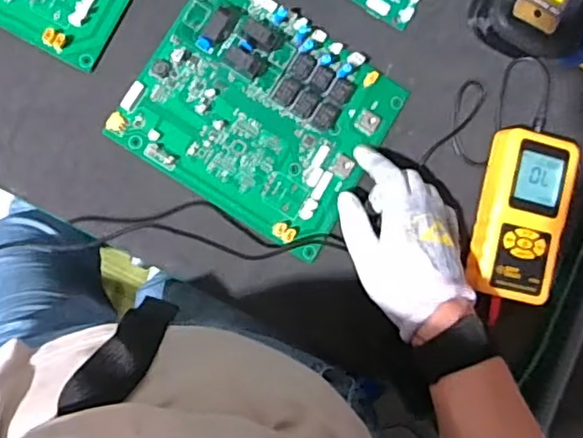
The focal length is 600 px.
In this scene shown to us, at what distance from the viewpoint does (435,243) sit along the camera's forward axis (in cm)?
46.8

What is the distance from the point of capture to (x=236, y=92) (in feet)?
1.61

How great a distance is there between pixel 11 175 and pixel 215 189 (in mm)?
161

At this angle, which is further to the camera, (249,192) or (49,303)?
(49,303)

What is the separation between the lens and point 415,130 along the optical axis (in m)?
0.54

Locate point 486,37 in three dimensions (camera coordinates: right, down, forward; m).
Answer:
(0.168, -0.159, 0.528)

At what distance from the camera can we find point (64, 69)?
0.45m

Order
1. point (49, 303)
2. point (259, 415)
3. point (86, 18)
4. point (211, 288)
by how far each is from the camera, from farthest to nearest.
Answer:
point (49, 303)
point (211, 288)
point (86, 18)
point (259, 415)

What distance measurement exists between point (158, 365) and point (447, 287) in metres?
0.21

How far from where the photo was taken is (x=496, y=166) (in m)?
0.53

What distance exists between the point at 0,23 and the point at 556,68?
481 millimetres

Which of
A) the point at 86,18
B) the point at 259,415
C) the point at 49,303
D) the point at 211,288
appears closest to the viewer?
the point at 259,415

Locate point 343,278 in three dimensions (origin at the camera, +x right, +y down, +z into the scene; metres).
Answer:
(0.039, 0.045, 0.489)

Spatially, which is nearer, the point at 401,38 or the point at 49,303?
the point at 401,38

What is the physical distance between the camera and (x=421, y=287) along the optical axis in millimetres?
461

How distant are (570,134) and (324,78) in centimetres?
23.5

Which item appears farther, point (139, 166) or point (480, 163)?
point (480, 163)

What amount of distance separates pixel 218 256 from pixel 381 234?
0.13 metres

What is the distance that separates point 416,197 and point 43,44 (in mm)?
315

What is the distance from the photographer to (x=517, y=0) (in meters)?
0.51

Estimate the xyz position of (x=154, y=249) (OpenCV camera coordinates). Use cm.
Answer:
(-11.2, 2.3, 48.1)

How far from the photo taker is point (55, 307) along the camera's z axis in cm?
60.9

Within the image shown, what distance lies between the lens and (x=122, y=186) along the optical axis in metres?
0.47
